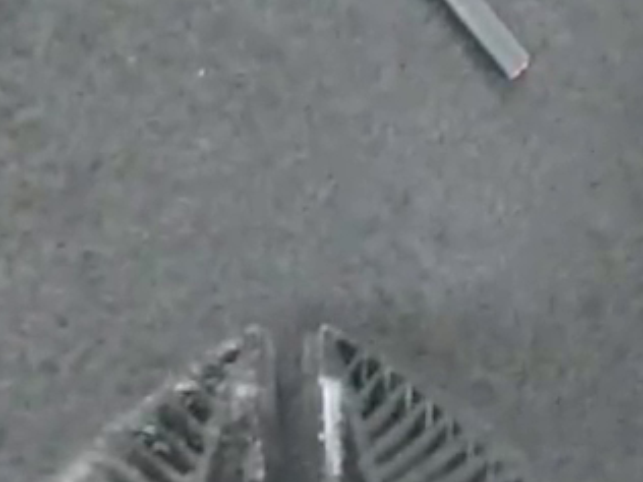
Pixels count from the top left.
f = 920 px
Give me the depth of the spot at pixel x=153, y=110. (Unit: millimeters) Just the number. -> 133
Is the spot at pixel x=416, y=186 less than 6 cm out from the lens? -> no
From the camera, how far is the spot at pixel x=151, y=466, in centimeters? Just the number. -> 10.5
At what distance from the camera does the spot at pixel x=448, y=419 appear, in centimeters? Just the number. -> 11.5
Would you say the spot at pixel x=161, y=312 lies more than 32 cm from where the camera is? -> no
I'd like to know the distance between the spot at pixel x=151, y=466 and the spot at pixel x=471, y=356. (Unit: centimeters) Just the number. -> 6.0
